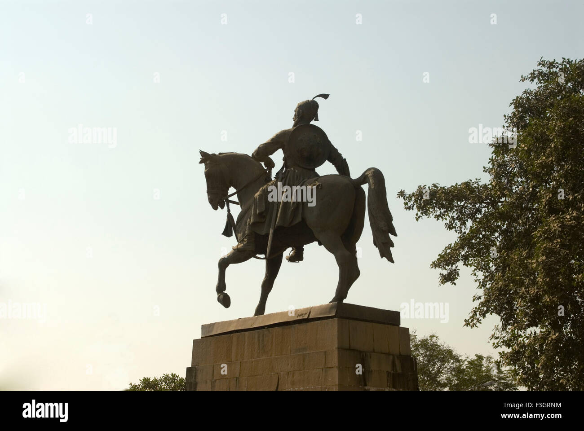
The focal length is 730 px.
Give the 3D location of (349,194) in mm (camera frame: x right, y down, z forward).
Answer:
(857, -319, 10875)

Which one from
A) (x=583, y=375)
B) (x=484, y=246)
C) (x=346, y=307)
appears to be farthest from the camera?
(x=484, y=246)

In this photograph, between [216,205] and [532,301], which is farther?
[532,301]

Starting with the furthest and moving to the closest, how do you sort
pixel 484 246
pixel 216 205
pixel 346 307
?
pixel 484 246
pixel 216 205
pixel 346 307

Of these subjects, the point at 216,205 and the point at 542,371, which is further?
the point at 542,371

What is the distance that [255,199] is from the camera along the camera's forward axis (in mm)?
11695

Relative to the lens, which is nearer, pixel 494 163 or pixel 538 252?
pixel 538 252

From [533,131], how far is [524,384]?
6.33 meters

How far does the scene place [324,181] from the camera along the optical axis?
11.0m

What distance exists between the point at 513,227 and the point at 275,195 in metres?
10.2

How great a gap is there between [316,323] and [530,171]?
34.7ft

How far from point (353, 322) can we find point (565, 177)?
9.92m

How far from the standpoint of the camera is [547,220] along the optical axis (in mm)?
17062

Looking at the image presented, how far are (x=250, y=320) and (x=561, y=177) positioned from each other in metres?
10.1

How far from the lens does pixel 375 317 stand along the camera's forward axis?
10297 mm

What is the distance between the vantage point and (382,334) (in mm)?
10250

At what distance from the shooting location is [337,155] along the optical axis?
12.1 m

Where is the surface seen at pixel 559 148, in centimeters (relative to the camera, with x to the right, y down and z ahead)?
(648, -163, 1759)

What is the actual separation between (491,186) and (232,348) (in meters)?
11.9

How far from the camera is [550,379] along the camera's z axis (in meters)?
16.9

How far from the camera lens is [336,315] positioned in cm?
988

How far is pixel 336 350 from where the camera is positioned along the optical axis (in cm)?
959

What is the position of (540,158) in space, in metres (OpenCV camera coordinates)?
(6.21, -1.43, 18.19)
